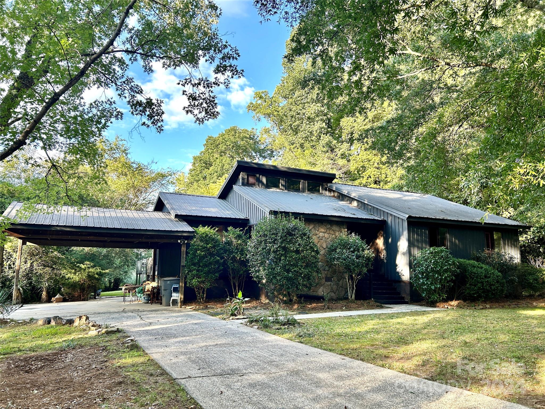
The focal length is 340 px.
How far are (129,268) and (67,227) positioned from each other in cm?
1831

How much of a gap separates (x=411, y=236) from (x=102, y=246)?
13.3 metres

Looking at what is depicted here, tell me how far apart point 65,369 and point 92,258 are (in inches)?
748

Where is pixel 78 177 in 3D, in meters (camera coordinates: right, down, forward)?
(-4.50, -0.63, 7.94)

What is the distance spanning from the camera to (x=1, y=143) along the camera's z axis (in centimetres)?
592

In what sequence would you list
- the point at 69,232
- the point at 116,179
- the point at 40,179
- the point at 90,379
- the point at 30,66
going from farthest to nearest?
the point at 116,179, the point at 69,232, the point at 40,179, the point at 30,66, the point at 90,379

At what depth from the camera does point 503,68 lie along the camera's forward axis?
31.4 feet

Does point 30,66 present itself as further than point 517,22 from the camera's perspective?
No

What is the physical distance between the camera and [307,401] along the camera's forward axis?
3.26 m

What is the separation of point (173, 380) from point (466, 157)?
43.7 feet

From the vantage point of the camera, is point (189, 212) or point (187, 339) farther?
point (189, 212)

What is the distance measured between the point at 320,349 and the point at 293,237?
5415 mm

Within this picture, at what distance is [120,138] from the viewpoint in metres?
25.9

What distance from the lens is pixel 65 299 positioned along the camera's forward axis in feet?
53.3

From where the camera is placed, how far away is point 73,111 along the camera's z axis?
721 centimetres

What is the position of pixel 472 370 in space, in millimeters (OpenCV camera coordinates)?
(2490, 2072, 4266)

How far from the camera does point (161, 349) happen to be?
5398mm

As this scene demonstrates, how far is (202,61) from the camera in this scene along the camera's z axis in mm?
8023

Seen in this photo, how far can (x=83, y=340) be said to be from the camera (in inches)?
243

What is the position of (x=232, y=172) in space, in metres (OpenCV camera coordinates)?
(-1.82, -1.47, 15.69)

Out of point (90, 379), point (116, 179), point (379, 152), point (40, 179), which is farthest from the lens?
point (116, 179)

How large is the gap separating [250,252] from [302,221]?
201 cm

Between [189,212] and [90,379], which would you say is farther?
[189,212]
